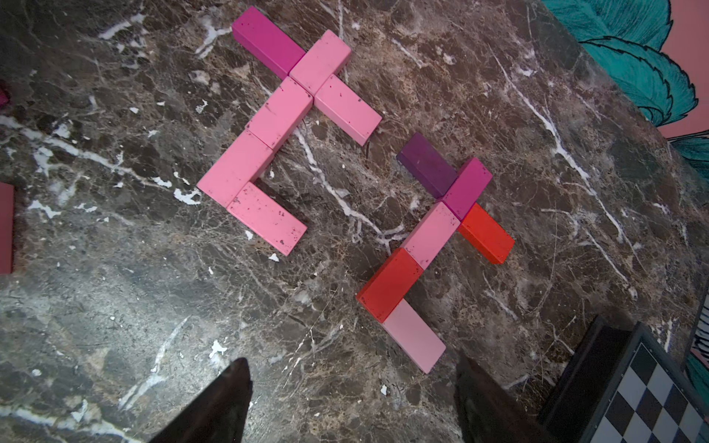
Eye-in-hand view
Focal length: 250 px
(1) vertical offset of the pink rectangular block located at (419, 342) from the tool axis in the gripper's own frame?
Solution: 9.9 centimetres down
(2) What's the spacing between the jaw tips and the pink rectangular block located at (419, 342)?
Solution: 15.1 centimetres
